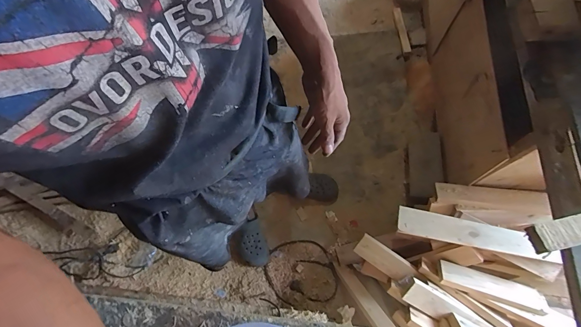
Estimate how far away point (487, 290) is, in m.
0.96
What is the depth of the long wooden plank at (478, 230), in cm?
94.7
